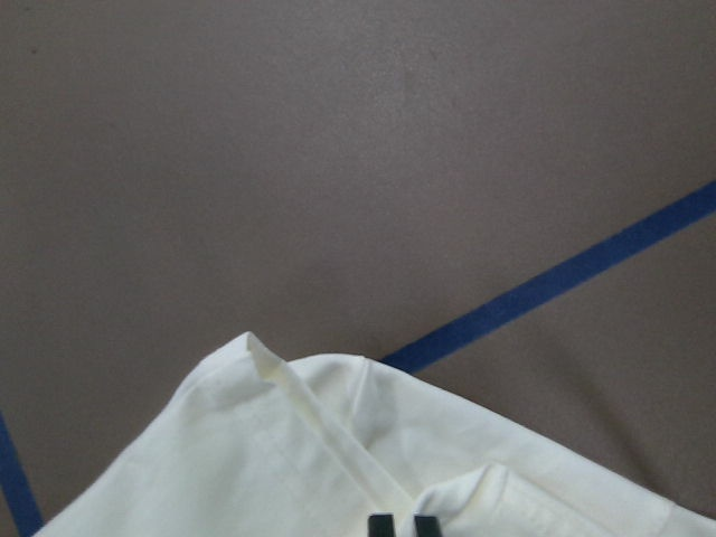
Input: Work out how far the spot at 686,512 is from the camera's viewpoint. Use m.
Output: 0.167 metres
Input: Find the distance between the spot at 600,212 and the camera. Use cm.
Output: 19.0 centimetres
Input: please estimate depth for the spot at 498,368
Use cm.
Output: 18.3 centimetres
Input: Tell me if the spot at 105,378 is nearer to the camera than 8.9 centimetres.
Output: No
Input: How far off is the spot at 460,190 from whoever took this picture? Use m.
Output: 0.194 metres
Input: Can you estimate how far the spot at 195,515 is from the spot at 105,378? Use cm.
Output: 6.0 centimetres
